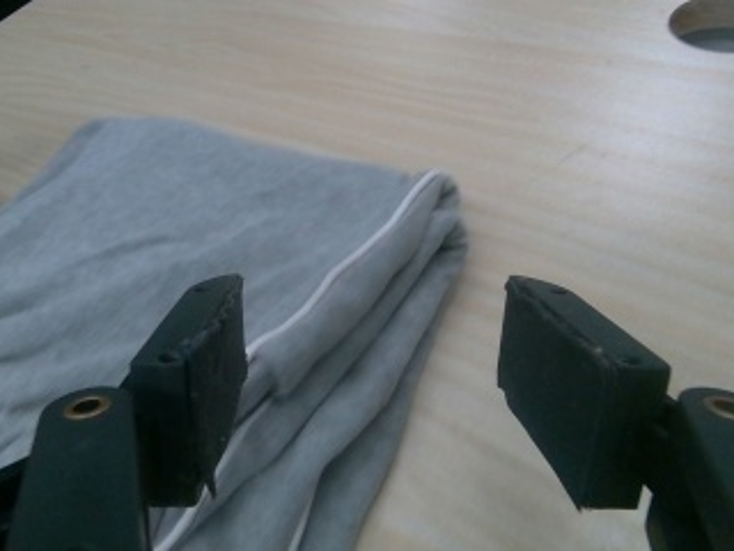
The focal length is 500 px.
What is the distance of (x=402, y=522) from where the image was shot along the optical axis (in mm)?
139

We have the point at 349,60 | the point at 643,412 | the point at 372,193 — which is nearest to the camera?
the point at 643,412

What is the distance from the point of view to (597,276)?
0.17 metres

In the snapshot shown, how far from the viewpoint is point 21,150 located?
0.29 m

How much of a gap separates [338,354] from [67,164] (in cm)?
20.5

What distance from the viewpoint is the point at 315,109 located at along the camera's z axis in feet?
0.85

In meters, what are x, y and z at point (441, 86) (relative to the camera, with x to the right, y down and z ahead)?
(0.036, -0.093, 0.249)

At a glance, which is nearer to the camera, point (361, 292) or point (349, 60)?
point (361, 292)

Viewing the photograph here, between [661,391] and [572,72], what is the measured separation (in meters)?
0.21

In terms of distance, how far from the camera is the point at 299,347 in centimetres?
14.8

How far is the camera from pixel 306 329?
151mm

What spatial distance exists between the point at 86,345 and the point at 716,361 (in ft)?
0.70

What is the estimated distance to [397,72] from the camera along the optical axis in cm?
26.3

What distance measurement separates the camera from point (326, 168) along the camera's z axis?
220 millimetres

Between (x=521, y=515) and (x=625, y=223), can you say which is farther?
(x=625, y=223)

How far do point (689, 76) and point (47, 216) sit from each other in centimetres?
30.1

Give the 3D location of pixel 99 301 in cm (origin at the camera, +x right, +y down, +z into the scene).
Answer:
(-10.9, 1.1, 19.5)

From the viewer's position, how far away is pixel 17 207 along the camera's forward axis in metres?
0.24

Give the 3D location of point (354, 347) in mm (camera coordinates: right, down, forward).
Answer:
(-4, 23, 162)

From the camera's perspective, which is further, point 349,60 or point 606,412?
point 349,60

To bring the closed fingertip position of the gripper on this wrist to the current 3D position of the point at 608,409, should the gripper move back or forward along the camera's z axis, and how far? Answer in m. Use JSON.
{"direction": "back", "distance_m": 0.041}

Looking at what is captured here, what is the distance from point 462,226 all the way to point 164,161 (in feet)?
0.50

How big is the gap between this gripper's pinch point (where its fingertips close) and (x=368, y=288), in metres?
0.05

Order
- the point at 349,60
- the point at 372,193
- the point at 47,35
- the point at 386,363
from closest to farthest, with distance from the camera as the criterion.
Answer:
the point at 386,363 < the point at 372,193 < the point at 349,60 < the point at 47,35

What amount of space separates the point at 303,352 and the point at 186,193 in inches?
4.71

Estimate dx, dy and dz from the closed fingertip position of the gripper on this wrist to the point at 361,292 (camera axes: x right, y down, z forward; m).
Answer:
(-0.002, -0.001, 0.049)

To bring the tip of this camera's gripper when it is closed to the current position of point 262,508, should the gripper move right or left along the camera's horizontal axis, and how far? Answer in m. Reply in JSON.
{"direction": "left", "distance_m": 0.029}
